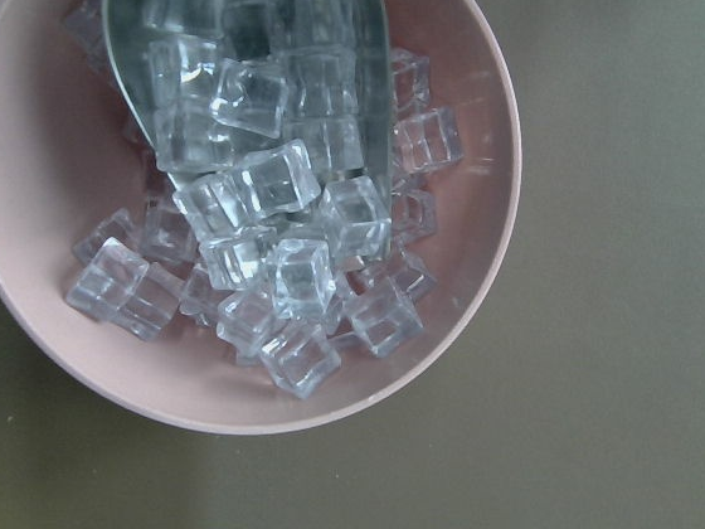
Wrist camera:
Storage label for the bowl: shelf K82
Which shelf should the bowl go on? The bowl should go on shelf K82.
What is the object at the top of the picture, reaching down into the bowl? A metal scoop
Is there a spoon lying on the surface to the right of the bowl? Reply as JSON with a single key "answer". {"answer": "no"}
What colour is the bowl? Pale pink
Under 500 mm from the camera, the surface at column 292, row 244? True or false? True.
